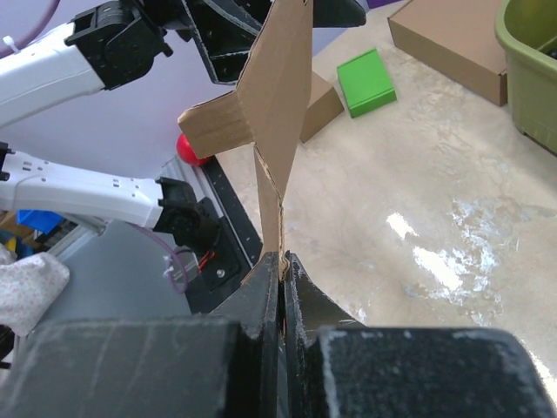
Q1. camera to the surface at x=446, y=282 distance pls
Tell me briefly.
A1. That's 428 mm.

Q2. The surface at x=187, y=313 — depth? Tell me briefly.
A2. Roughly 590 mm.

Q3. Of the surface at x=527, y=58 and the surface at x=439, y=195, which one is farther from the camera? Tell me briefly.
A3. My answer is the surface at x=439, y=195.

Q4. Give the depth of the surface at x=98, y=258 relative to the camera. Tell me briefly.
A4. 785 mm from the camera.

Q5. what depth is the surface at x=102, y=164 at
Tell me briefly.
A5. It's 766 mm away.

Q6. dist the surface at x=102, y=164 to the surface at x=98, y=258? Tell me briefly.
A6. It comes to 216 mm.

